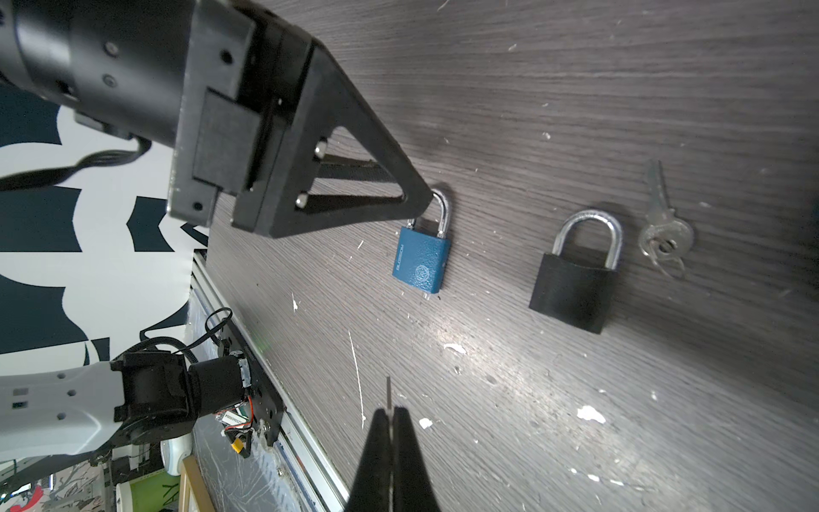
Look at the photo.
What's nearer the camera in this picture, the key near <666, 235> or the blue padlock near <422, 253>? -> The key is nearer.
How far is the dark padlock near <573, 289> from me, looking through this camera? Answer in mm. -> The dark padlock near <573, 289> sits about 133 mm away.
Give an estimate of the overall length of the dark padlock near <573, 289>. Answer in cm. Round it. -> Around 5 cm long.
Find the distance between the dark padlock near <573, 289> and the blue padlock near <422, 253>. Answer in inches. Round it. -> About 3 in apart.
